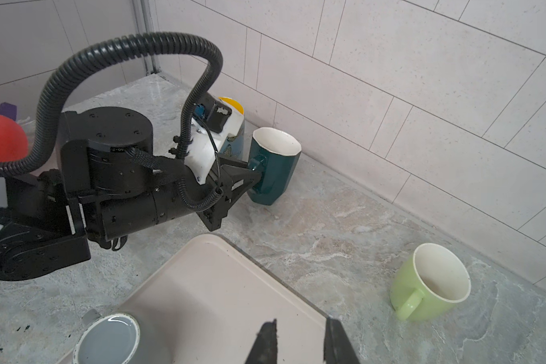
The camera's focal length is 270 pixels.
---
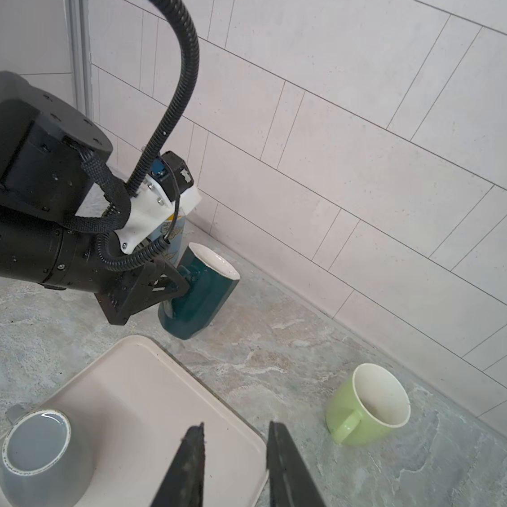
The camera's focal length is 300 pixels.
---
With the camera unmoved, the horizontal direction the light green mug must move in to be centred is left.
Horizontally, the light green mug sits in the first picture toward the right.
